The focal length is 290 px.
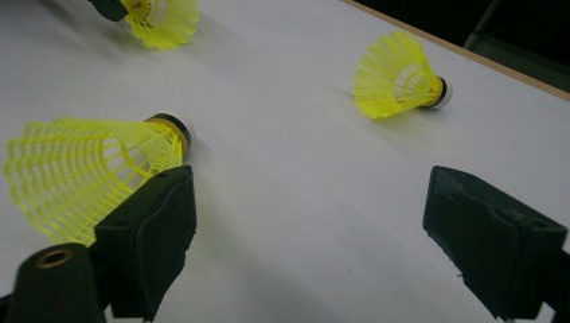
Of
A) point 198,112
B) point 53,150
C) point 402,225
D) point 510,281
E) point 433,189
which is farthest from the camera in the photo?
point 198,112

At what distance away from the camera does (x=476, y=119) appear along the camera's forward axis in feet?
0.859

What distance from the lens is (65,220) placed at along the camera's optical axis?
121mm

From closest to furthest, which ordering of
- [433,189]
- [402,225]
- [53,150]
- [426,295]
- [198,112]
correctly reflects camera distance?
[433,189], [53,150], [426,295], [402,225], [198,112]

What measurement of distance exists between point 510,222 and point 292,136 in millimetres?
146

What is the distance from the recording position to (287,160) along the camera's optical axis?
18.3cm

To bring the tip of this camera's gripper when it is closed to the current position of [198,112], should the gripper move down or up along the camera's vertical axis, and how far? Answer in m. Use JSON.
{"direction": "up", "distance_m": 0.040}

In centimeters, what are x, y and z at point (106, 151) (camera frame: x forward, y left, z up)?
(15.9, 9.7, 0.5)

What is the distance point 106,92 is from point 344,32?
0.266 meters

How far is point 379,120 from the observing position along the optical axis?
0.761 ft

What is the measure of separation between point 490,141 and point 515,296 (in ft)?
0.710

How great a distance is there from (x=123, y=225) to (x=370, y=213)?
13.5 cm

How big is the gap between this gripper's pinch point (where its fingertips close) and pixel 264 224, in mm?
48

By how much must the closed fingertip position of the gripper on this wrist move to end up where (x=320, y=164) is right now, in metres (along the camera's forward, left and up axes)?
(0.073, -0.014, 0.004)

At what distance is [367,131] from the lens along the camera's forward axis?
0.720 feet

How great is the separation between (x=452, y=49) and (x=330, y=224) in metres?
0.404

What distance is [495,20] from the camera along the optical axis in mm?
1343

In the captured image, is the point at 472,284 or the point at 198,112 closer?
the point at 472,284

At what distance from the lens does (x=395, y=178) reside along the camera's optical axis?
7.47 inches

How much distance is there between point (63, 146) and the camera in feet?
0.374

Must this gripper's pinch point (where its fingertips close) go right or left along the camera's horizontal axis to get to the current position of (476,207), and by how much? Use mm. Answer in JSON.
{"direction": "right", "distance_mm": 39}

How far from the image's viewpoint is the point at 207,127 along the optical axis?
19.1cm

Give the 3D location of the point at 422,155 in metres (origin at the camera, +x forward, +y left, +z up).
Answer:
(0.211, -0.100, 0.004)

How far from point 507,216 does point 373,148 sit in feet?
0.469

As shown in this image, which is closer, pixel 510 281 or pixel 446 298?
pixel 510 281

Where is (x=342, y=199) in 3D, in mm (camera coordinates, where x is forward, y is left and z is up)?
(169, -33, -22)
